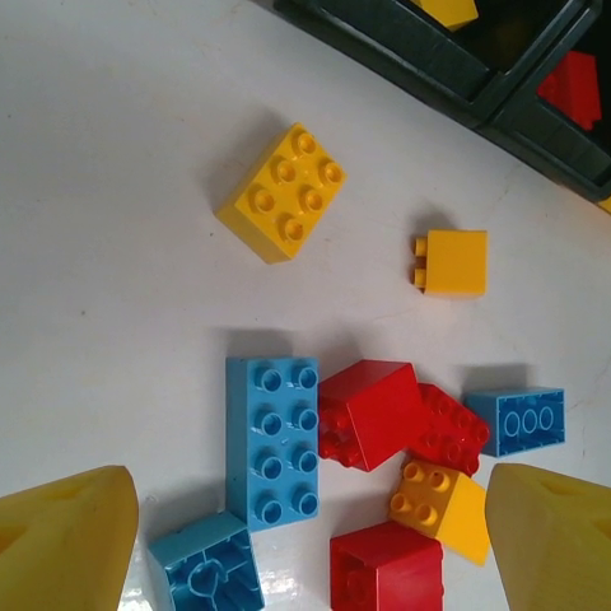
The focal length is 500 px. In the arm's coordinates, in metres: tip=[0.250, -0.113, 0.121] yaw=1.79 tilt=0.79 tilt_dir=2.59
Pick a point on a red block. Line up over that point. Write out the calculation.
Red block: pixel (385, 565)
Where the gripper would land: (141, 423)
Gap right in the picture ≈ 0.089 m
Gap up in the picture ≈ -0.062 m
Picture right, in the arm's axes = (cos(yaw), sin(yaw)) = (cos(1.79), sin(1.79)) = (-0.217, 0.976)
Picture up, in the arm's axes = (-sin(yaw), cos(yaw)) = (-0.976, -0.217)
Move = gap right * picture right + gap up * picture up = 0.089 * (-0.217, 0.976) + (-0.062) * (-0.976, -0.217) = (0.041, 0.100) m
New position = tip + move = (0.250, -0.113) + (0.041, 0.100) = (0.291, -0.013) m
Distance to move = sqrt(0.041^2 + 0.100^2) = 0.108 m
Lined up to begin with (within 0.02 m)? 0.108 >= 0.02, so no
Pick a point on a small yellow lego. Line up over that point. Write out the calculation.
Small yellow lego: pixel (274, 209)
Where the gripper would land: (141, 423)
Gap right in the picture ≈ 0.041 m
Gap up in the picture ≈ 0.079 m
Picture right, in the arm's axes = (cos(yaw), sin(yaw)) = (cos(1.79), sin(1.79)) = (-0.217, 0.976)
Picture up, in the arm's axes = (-sin(yaw), cos(yaw)) = (-0.976, -0.217)
Move = gap right * picture right + gap up * picture up = 0.041 * (-0.217, 0.976) + 0.079 * (-0.976, -0.217) = (-0.086, 0.023) m
New position = tip + move = (0.250, -0.113) + (-0.086, 0.023) = (0.164, -0.090) m
Distance to move = sqrt((-0.086)^2 + 0.023^2) = 0.089 m
Lined up to begin with (within 0.02 m)? 0.089 >= 0.02, so no
